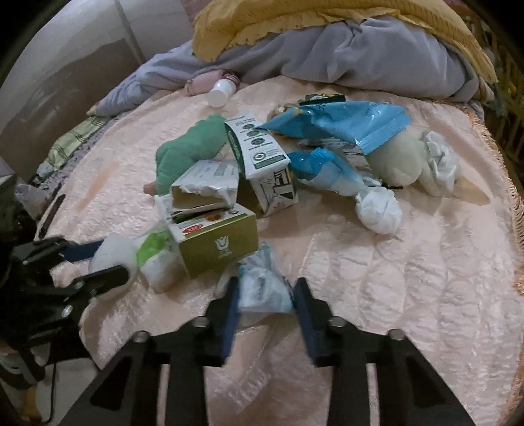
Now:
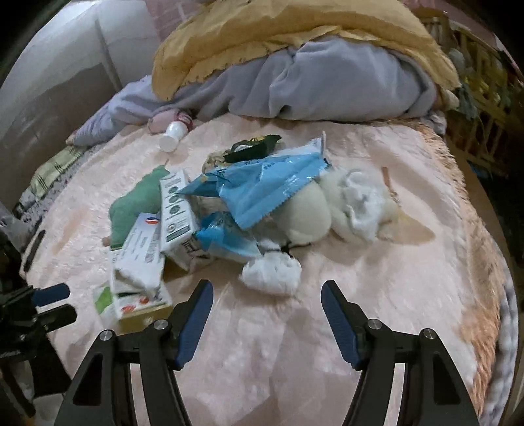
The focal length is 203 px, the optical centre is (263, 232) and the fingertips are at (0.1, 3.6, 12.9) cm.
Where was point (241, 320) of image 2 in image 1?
[343, 260]
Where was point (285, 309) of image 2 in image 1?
[387, 248]
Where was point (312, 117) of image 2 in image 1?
[372, 85]
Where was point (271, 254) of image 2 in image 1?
[378, 188]
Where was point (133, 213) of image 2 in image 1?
[187, 155]
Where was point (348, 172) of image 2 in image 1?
[423, 132]
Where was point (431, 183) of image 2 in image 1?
[482, 157]
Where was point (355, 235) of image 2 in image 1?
[437, 186]
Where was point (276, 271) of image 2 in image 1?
[387, 204]
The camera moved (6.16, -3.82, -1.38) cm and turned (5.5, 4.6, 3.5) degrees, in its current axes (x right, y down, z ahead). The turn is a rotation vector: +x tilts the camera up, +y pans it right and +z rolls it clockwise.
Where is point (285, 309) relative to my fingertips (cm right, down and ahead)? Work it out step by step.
Match in image 1: (387, 248)
Lens distortion: too large to triangulate
Depth ≈ 14.2 cm
Right of the camera ≈ 1.6 cm
Down from the camera ≈ 5.7 cm
From the fingertips = (right, down, depth) − fingertips = (1.6, 5.7, 14.2) − (0.1, 3.6, 12.9) = (1.5, 2.1, 1.3) cm
If I closed now, would that point be between the fingertips? no
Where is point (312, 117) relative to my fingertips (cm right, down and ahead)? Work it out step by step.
Match in image 1: (372, 85)
Lens distortion: too large to triangulate
Depth ≈ 25.8 cm
Right of the camera ≈ 7.1 cm
Down from the camera ≈ -16.9 cm
From the fingertips = (right, down, depth) − fingertips = (7.1, -16.9, 25.8) − (0.1, 3.6, 12.9) = (7.0, -20.5, 12.9) cm
If I closed now, would that point be between the fingertips? no
